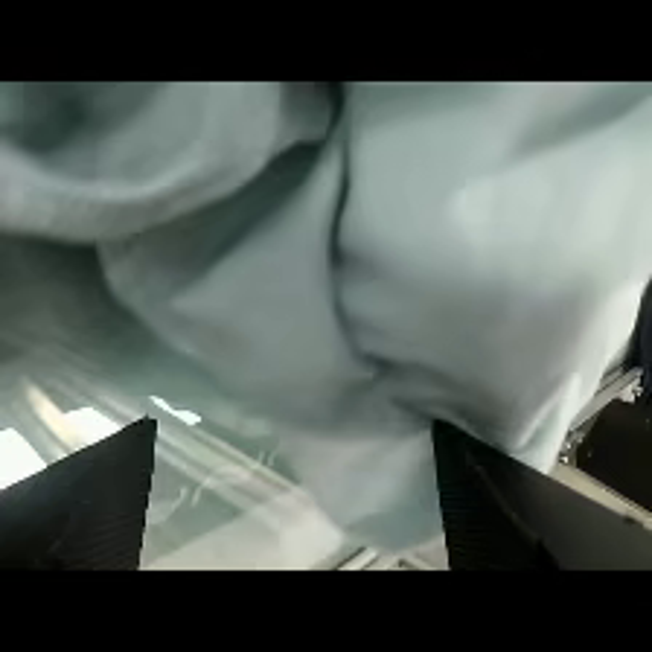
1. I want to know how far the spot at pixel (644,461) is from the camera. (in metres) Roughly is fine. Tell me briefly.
Close to 0.50 metres.
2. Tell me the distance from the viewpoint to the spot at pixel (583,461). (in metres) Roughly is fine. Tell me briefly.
Maybe 0.54 metres.
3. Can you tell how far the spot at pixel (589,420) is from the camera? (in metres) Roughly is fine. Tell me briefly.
0.54 metres or so.
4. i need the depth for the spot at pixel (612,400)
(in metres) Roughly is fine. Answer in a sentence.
The spot at pixel (612,400) sits about 0.56 metres away.
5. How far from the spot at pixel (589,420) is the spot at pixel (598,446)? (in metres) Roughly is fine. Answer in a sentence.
They're about 0.02 metres apart.
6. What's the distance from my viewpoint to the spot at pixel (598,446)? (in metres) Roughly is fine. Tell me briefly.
Roughly 0.53 metres.
